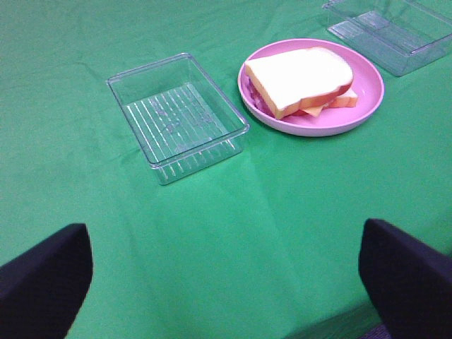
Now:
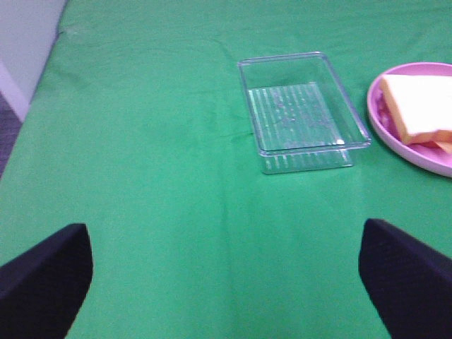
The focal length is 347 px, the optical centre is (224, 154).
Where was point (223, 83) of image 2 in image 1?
[98, 105]
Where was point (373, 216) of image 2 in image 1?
[270, 192]
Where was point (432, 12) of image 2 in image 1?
out of view
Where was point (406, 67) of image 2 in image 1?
[264, 49]
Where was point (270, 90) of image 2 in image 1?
[148, 100]
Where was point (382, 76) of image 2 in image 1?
[245, 63]
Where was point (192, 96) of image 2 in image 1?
[67, 127]
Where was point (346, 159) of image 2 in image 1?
[234, 147]
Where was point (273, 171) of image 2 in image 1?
[171, 180]
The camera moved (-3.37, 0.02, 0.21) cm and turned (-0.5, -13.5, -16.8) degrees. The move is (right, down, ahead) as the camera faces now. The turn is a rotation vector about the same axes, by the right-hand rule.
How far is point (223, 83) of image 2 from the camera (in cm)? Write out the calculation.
In image 1: (98, 105)
Lens distortion: small
Corrected for the turn = (98, 105) rotated by (0.5, 13.5, 16.8) degrees = (202, 83)
Shift in x = 202 - 223 = -21 px
Pixels from centre = 202 - 224 = -22 px
Depth = (focal length * move right - pixels from centre * move ahead) / shift = (347 * (-3.37) - (-22) * 0.21) / (-21) = (-1169.39 - (-4.62)) / (-21) = -1164.77 / (-21) = 55.5 cm
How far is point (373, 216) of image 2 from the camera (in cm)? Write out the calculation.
In image 1: (270, 192)
Lens distortion: small
Corrected for the turn = (270, 192) rotated by (0.5, 13.5, 16.8) degrees = (343, 216)
Shift in x = 343 - 373 = -30 px
Pixels from centre = 343 - 224 = 119 px
Depth = (focal length * move right - pixels from centre * move ahead) / shift = (347 * (-3.37) - 119 * 0.21) / (-30) = (-1169.39 - 24.99) / (-30) = -1194.38 / (-30) = 39.8 cm
